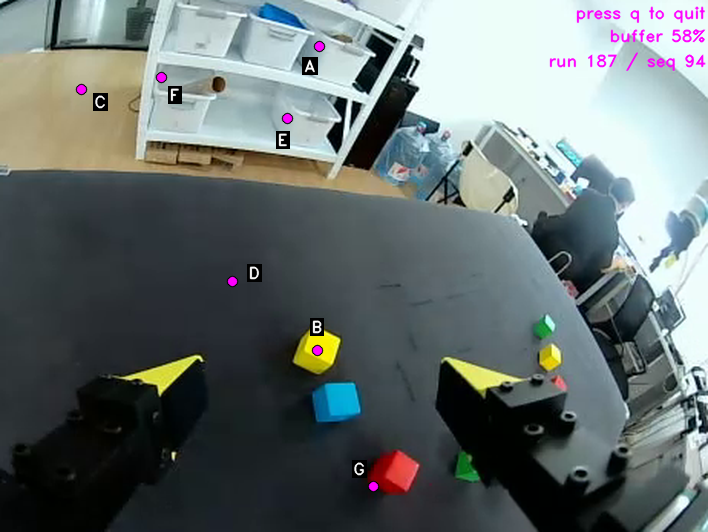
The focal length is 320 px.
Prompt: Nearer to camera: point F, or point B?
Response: point B

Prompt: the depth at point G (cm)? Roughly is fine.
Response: 25

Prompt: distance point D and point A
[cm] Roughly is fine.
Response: 139

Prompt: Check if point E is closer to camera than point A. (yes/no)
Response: No

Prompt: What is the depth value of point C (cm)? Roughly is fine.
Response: 130

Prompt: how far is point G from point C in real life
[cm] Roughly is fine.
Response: 248

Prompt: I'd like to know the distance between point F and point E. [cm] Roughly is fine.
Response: 70

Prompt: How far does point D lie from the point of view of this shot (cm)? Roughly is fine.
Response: 31

